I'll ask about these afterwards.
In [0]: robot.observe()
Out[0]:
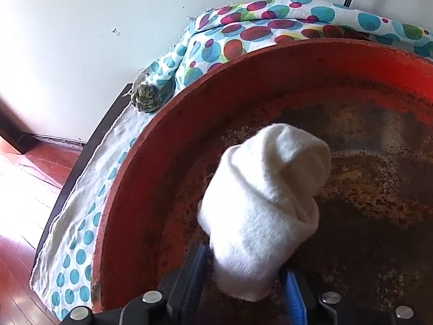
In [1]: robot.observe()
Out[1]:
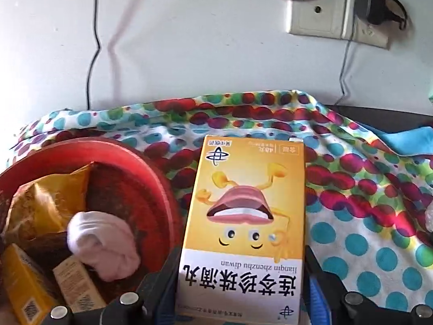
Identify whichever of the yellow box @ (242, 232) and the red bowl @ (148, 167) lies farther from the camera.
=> the red bowl
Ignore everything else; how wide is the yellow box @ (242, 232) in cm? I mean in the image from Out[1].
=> approximately 4.8 cm
